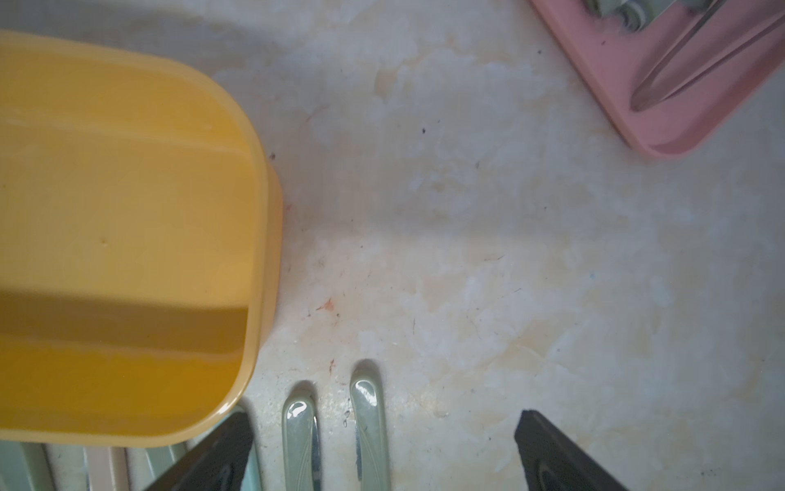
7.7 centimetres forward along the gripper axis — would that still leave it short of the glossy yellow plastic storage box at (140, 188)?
yep
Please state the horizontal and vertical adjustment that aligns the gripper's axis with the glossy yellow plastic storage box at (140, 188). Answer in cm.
left by 16 centimetres and up by 5 centimetres
